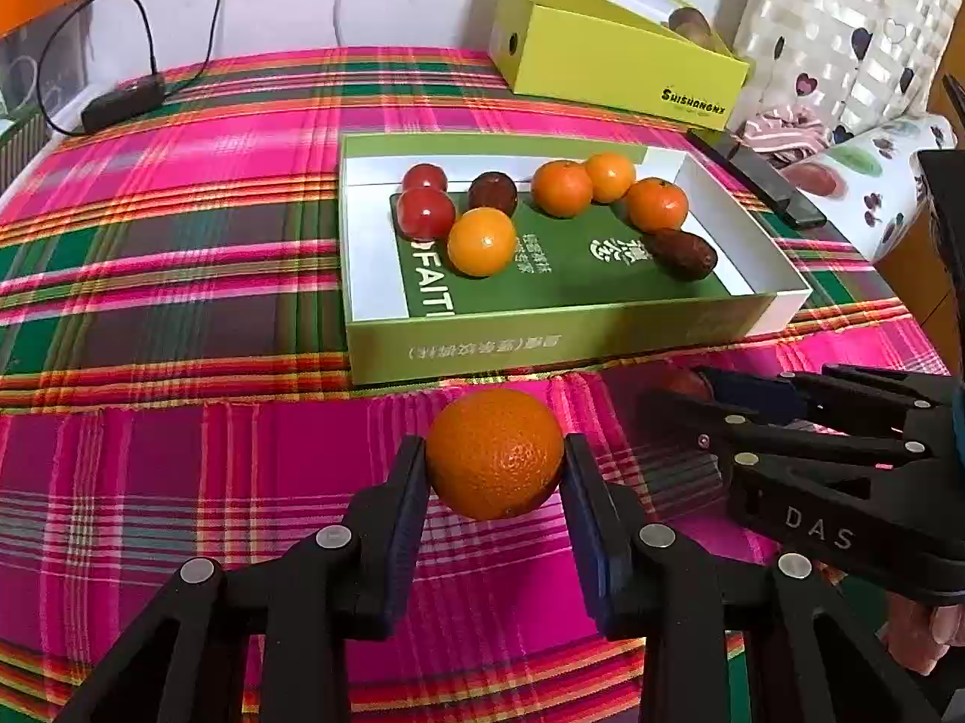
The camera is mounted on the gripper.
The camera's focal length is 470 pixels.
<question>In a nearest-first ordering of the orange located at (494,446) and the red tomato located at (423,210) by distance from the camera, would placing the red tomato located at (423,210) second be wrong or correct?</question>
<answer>correct</answer>
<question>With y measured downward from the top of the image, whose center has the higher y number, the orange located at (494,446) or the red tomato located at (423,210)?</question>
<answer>the orange</answer>
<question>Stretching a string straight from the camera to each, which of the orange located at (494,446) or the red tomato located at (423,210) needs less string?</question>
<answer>the orange</answer>
